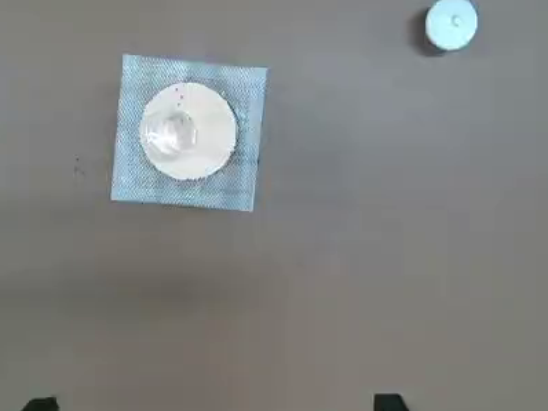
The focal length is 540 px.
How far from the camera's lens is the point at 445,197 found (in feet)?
1.974

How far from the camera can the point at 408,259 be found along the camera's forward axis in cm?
60.9

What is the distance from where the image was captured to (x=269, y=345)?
61.8 cm

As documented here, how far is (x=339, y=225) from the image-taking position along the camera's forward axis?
0.603 metres

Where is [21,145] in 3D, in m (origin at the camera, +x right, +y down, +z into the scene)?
(-0.283, -0.067, 0.583)

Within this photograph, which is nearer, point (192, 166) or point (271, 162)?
point (192, 166)

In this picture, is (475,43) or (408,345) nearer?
(475,43)

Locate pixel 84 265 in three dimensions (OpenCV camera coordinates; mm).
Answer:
(-217, 69, 601)

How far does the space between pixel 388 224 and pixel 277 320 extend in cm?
16.8

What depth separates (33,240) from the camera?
23.48 inches

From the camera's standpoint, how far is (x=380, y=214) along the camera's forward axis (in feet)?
1.976

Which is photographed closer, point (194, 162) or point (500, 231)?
point (194, 162)

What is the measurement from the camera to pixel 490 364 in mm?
626

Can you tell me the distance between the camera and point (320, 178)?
596mm

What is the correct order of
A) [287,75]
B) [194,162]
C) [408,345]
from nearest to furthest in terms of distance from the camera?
[194,162] → [287,75] → [408,345]

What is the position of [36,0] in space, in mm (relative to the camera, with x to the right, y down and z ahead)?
(-257, -221, 565)

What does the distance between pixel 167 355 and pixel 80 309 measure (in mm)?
114

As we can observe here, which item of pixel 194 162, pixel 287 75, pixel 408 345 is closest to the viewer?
pixel 194 162

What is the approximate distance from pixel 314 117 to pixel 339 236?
13.5 centimetres

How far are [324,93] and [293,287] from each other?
0.720ft

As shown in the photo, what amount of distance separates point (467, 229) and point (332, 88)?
0.716 feet

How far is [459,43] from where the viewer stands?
55.3cm

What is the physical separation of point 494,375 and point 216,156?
16.68 inches
